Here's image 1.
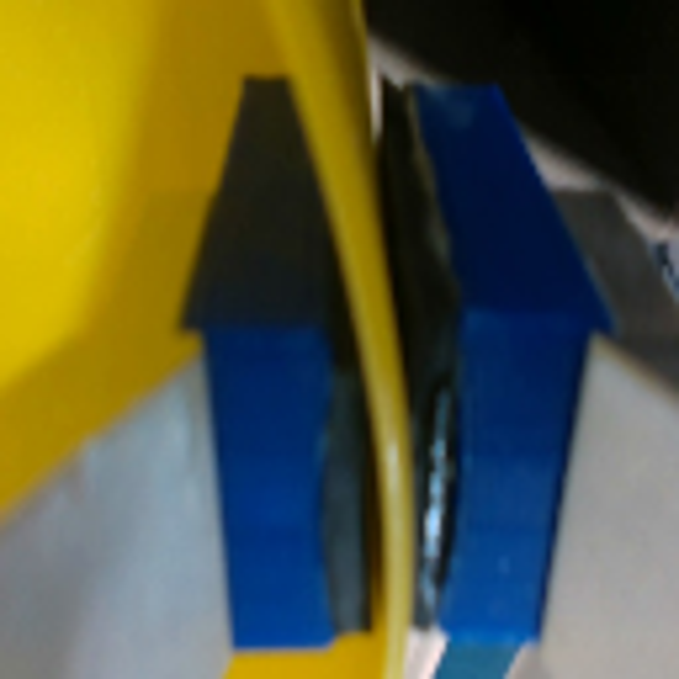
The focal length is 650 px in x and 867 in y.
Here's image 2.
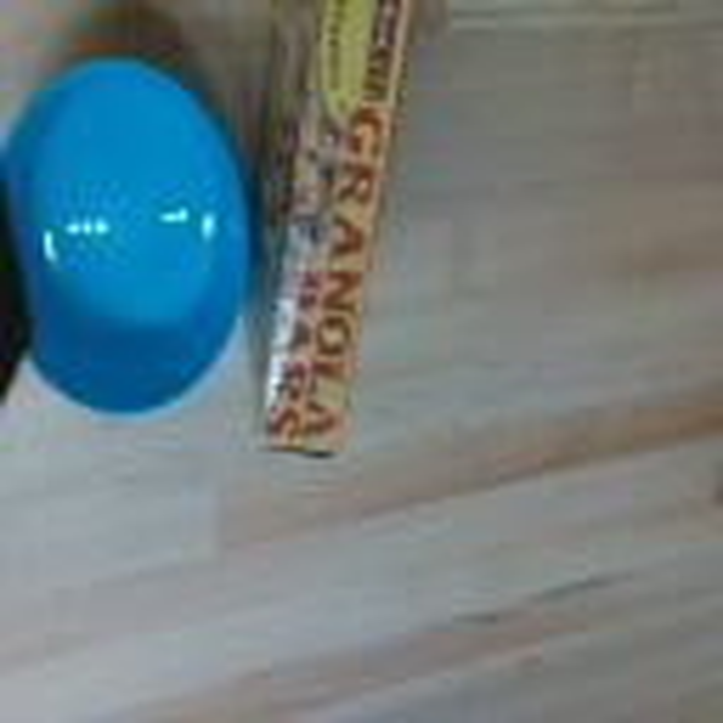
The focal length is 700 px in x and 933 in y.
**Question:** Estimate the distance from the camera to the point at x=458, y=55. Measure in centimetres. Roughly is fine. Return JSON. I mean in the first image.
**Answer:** {"estimate_cm": 68}

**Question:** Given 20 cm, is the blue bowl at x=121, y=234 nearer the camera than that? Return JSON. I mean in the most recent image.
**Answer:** {"estimate": false}

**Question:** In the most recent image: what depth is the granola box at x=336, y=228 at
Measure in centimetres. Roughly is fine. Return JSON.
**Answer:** {"estimate_cm": 27}

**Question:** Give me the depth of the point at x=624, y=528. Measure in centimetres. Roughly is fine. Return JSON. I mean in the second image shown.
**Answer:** {"estimate_cm": 52}

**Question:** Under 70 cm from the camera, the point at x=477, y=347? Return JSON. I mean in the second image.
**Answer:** {"estimate": true}

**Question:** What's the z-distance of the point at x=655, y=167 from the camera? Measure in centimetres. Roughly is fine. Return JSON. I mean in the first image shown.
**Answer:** {"estimate_cm": 76}

